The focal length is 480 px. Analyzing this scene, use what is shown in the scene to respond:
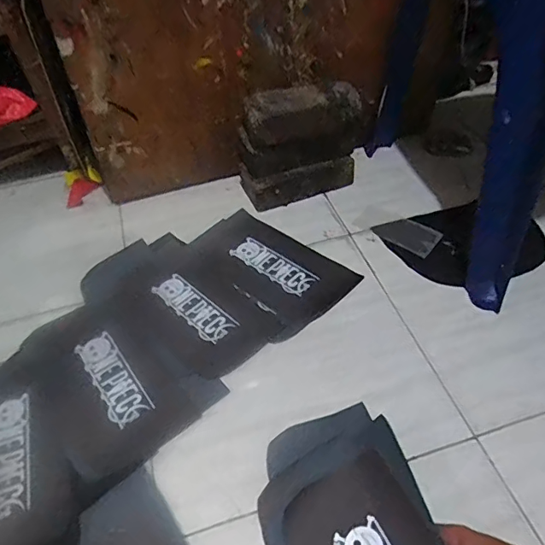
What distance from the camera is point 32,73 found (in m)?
0.828

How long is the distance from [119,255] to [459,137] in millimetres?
654

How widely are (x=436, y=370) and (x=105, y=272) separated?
0.547 m

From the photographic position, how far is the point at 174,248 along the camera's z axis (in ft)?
2.755

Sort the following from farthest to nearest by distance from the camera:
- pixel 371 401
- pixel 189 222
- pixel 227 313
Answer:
1. pixel 189 222
2. pixel 227 313
3. pixel 371 401

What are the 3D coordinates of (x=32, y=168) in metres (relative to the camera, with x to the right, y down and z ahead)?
(-0.483, -0.208, 0.955)

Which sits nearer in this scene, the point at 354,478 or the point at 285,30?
the point at 354,478

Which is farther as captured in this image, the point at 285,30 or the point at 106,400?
the point at 285,30

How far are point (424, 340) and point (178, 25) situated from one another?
24.10 inches

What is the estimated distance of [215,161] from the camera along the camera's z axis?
3.002ft

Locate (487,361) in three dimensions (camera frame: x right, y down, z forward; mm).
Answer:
(302, 125, 668)

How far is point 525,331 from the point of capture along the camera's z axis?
2.285ft

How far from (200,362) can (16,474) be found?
26.2 cm

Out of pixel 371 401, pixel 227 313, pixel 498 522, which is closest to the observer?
pixel 498 522

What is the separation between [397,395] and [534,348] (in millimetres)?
224

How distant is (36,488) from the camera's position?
0.576 m

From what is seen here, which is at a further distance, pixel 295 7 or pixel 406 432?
pixel 295 7

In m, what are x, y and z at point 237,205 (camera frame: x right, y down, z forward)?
(-0.067, -0.129, 0.917)

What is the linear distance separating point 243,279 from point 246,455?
0.291 metres

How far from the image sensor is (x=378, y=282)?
2.517 ft

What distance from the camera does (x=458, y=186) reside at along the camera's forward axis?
3.004 ft

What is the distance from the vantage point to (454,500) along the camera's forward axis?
0.547 metres

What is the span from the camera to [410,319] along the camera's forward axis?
28.26 inches
